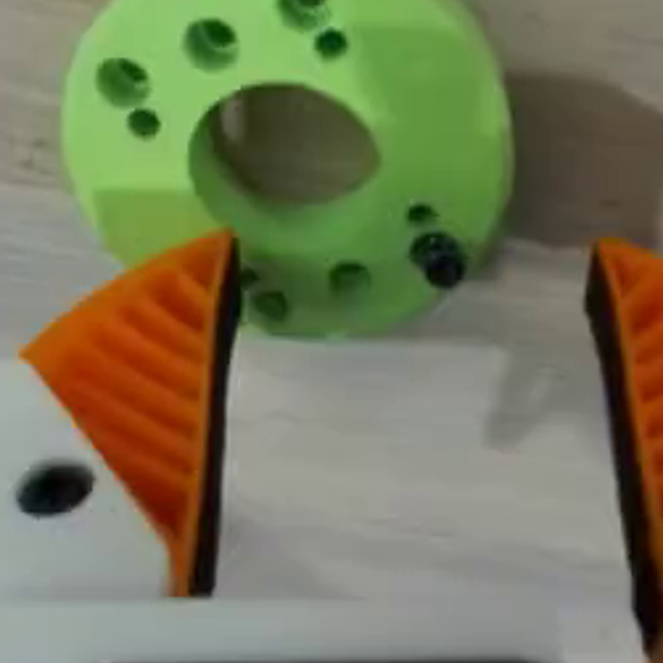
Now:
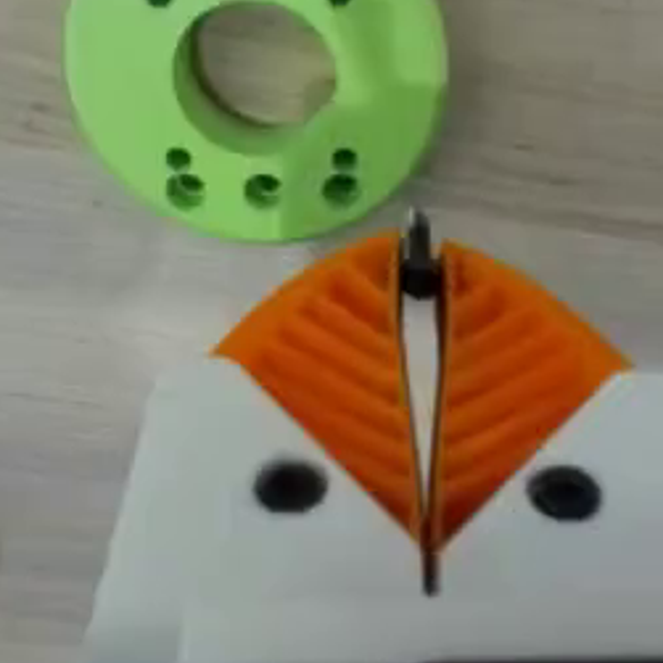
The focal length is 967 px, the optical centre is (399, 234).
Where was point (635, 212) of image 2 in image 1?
out of view
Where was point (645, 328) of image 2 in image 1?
out of view
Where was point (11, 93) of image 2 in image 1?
[9, 128]
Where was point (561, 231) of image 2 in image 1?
hidden
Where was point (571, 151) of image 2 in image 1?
out of view
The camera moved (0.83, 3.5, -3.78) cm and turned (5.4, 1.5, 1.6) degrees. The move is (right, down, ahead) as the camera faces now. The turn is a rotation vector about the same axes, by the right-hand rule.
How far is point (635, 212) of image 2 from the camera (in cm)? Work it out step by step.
Same point in image 1: out of view, so can't triangulate
Estimated depth ~ 26.0 cm
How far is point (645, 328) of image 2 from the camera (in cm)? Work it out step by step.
Same point in image 1: out of view, so can't triangulate
Estimated depth ~ 27.8 cm
